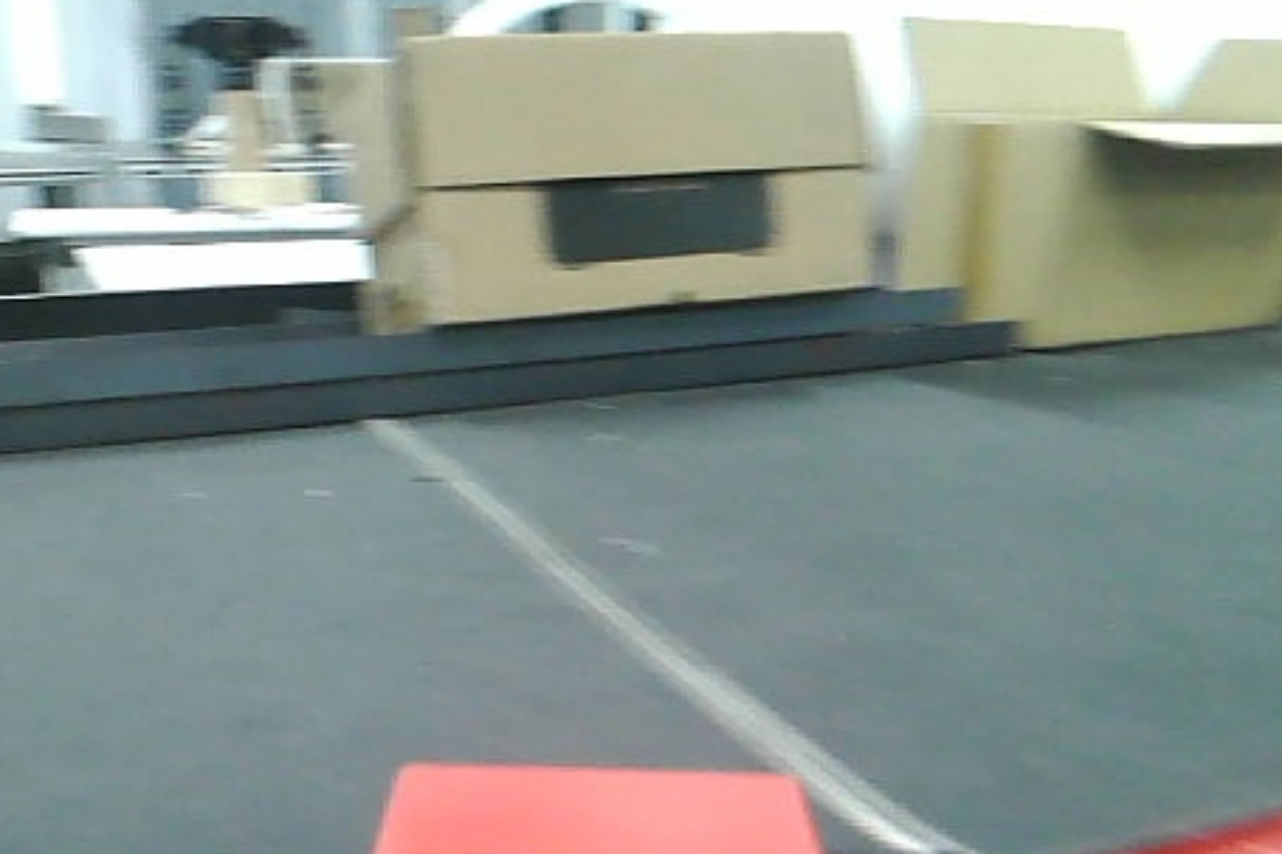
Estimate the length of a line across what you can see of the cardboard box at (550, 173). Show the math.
True size ≈ 49.3 cm
Edge pixels: (358, 187), (867, 151)
Size in pixels = √((867 − 358)² + (187 − 151)²) = 510 px
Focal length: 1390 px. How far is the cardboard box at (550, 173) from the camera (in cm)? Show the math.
Depth = focal length × true size / size in pixels = 1390 × 49.3 / 510 = 134.4 cm
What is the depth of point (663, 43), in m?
1.192
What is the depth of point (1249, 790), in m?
0.636
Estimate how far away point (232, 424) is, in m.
1.222
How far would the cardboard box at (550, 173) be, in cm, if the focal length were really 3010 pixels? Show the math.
Depth = focal length × true size / size in pixels = 3010 × 49.3 / 510 = 291.0 cm
